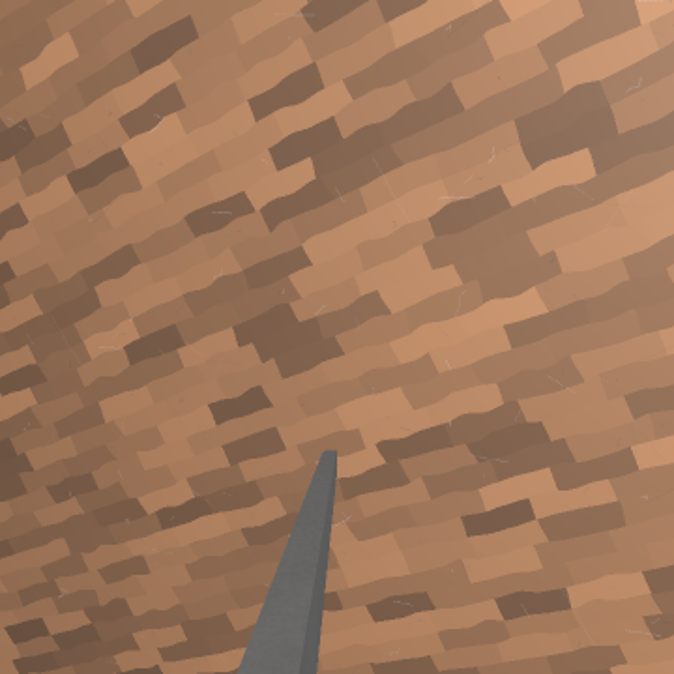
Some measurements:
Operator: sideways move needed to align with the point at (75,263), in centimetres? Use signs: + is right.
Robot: -16.7
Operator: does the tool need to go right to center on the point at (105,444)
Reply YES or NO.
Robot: NO
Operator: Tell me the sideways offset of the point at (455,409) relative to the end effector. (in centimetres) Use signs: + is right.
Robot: -1.3
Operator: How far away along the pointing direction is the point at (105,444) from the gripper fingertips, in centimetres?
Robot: 19.0
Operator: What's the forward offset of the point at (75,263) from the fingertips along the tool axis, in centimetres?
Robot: 21.0
